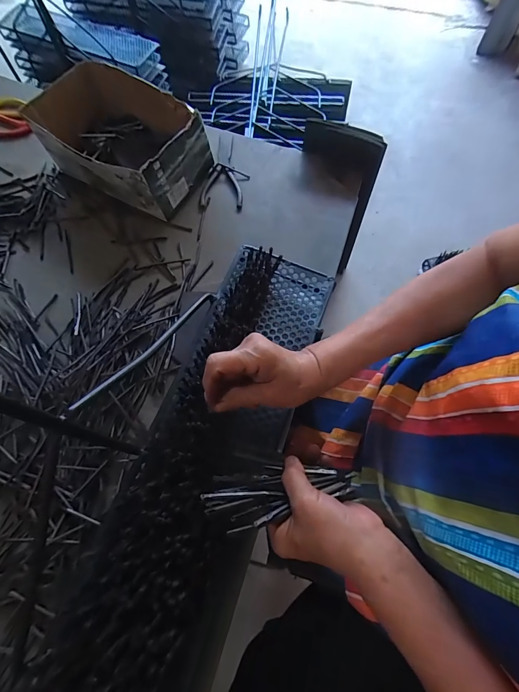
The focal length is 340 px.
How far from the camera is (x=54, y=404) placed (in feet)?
1.570

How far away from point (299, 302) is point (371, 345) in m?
0.154

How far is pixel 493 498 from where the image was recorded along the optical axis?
229mm

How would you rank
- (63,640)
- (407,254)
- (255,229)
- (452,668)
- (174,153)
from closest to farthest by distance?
(452,668) < (63,640) < (174,153) < (255,229) < (407,254)

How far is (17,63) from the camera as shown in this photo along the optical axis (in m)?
1.422

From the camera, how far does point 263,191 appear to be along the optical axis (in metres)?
0.654

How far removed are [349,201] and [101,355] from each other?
1.698 feet

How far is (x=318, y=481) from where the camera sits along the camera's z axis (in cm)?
33.6

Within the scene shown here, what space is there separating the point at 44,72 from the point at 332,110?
1214 mm

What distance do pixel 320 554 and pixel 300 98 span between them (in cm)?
163.4

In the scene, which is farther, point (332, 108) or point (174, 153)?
point (332, 108)

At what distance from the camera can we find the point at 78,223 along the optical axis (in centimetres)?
63.2

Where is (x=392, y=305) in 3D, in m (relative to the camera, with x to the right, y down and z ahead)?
(0.135, -0.042, 0.342)

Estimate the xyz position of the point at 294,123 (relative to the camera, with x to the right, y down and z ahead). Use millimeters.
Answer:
(138, -874, 1322)

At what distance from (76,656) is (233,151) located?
77.8 cm

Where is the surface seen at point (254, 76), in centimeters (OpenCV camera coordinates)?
(-2.4, -116.9, 146.5)

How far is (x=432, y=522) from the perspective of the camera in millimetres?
284

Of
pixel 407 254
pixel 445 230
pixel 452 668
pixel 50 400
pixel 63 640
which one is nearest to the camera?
pixel 452 668

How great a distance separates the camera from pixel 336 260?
0.592 m

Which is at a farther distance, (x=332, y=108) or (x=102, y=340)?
(x=332, y=108)

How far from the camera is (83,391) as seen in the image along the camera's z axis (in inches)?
18.82

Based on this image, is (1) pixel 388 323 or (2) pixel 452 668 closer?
(2) pixel 452 668
